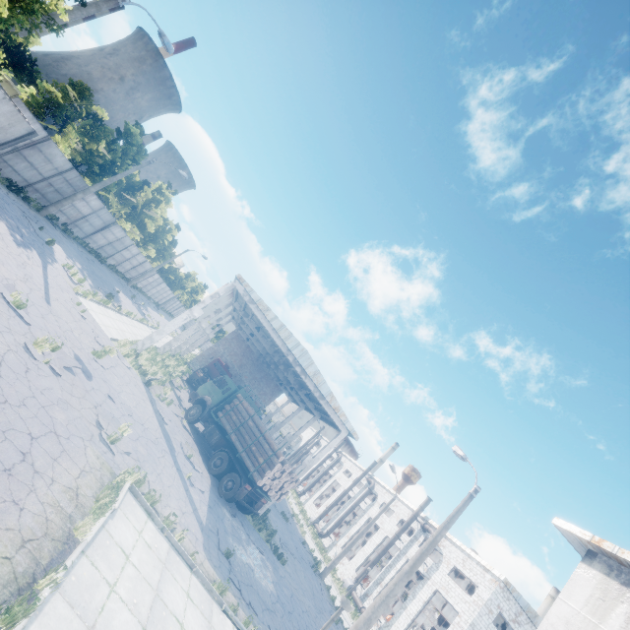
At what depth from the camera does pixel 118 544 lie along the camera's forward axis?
7.05 m

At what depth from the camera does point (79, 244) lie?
2842 cm

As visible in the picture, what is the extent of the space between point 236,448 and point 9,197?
19.4 m

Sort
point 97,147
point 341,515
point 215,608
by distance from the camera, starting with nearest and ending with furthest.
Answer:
point 215,608 < point 97,147 < point 341,515

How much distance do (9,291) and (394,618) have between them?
121 feet

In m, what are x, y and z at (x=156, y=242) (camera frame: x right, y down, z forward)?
(-21.89, -9.96, 43.38)

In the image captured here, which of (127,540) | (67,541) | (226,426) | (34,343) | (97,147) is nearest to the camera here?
(67,541)

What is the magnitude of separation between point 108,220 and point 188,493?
27.3 meters

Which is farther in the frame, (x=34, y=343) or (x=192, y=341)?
(x=192, y=341)

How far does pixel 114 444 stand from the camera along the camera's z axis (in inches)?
390

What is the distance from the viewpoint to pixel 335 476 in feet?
178

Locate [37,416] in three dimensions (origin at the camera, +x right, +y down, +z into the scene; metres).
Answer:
(-6.59, 2.42, 7.49)

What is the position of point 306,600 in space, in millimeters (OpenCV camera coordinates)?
(-464, 15873, 17484)

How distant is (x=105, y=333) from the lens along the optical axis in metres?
17.2

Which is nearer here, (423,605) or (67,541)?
(67,541)

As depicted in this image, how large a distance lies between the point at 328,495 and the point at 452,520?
240 feet

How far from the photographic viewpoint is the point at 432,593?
27.7m

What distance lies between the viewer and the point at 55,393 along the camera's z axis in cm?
884

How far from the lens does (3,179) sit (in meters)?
18.4

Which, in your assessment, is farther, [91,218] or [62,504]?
[91,218]

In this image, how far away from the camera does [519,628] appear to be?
2509 cm

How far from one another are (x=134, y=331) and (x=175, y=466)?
48.7 feet

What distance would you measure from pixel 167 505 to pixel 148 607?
4.03 meters
